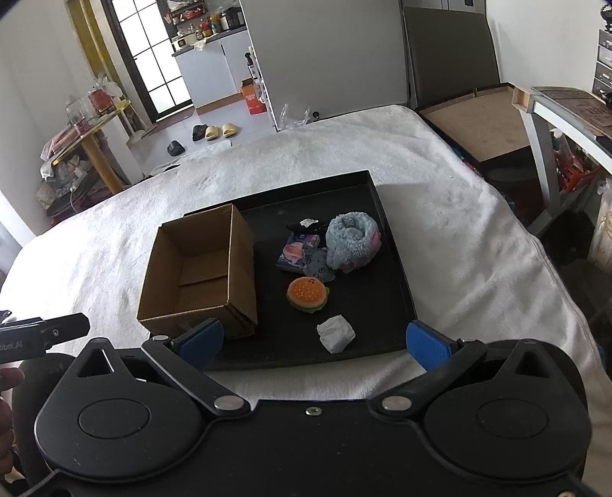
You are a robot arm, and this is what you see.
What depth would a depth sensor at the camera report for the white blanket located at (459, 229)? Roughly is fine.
Around 41 cm.

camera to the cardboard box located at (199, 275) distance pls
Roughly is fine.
Around 46 cm.

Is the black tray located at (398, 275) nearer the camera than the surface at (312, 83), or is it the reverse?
The black tray located at (398, 275).

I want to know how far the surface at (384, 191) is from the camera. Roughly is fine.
Around 52 cm.

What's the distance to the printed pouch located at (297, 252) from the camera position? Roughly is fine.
Around 43 cm.

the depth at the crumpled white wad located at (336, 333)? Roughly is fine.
Around 34 cm.

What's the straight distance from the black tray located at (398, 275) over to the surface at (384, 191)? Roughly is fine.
Around 20 cm.

